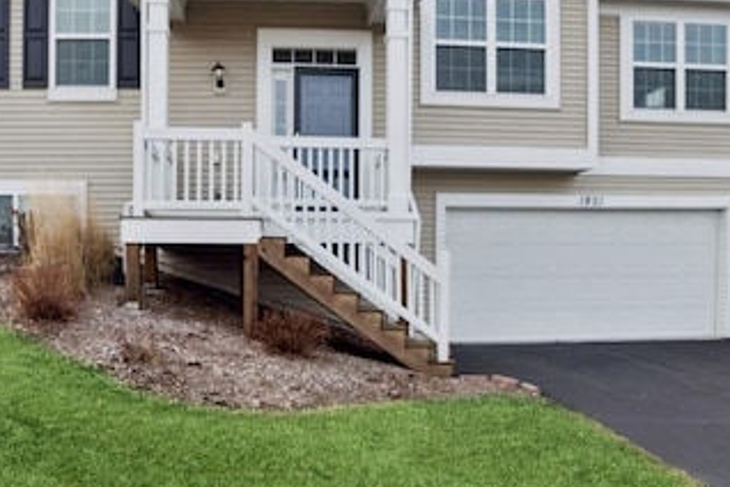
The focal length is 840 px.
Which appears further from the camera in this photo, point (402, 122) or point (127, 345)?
point (402, 122)

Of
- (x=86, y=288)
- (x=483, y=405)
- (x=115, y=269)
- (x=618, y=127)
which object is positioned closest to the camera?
(x=483, y=405)

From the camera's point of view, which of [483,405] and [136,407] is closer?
[136,407]

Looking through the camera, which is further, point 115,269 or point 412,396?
point 115,269

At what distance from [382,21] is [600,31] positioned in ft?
13.6

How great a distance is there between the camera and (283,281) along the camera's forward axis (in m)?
12.6

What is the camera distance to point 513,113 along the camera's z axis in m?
12.9

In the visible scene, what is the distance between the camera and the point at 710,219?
1471 cm

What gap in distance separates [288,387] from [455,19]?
23.2 ft

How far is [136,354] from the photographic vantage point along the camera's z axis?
25.4 ft

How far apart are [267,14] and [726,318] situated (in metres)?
9.13

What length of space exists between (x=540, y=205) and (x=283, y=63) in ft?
15.4

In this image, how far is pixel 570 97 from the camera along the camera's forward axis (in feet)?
43.0

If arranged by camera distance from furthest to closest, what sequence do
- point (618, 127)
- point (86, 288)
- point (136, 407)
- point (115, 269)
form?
point (618, 127) → point (115, 269) → point (86, 288) → point (136, 407)

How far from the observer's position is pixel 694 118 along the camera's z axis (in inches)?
565

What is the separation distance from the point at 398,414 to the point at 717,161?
9.59 meters

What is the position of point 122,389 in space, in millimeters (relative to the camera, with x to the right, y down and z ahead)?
(-2026, 1206, 7022)

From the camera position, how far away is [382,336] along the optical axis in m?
9.20

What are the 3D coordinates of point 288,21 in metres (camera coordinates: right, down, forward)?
(-1.13, -3.25, 12.06)

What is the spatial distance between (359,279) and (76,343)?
3034 mm

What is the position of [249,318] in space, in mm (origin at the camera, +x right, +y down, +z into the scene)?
(-1296, 813, 9377)

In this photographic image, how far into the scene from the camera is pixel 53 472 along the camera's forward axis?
540cm

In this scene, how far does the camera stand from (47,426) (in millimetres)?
6045
